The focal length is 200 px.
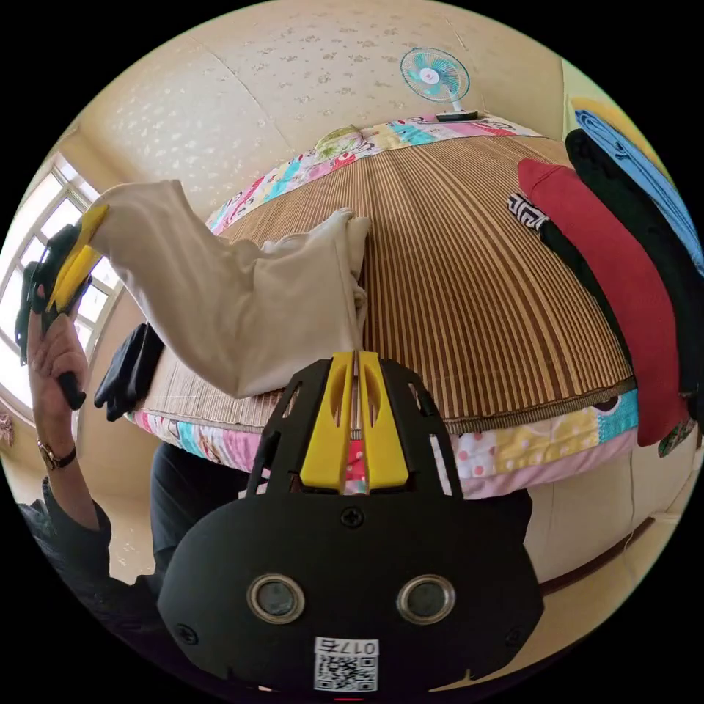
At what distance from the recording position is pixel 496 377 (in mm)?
155

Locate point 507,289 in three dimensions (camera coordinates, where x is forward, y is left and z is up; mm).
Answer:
(177, -172, 77)

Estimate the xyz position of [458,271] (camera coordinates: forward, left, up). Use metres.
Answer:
(0.208, -0.128, 0.103)

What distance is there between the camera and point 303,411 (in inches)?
3.19

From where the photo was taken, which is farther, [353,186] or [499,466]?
[353,186]

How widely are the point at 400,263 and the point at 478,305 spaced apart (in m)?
0.112

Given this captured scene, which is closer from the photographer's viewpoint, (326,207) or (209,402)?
(209,402)

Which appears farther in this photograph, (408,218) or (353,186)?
(353,186)

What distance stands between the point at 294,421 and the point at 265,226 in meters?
0.646

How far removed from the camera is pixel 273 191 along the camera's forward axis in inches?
27.91

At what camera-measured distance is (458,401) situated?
160 mm

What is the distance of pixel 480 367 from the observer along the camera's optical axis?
16.4 cm

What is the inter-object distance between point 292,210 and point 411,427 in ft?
2.091

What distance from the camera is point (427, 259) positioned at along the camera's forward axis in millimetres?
228

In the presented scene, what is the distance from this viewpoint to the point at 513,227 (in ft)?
0.654

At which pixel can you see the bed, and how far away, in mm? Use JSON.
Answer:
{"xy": [469, 292], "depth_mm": 193}

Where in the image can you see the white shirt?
(242, 308)

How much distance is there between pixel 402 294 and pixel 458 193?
0.843 feet

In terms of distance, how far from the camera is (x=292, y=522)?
0.139ft
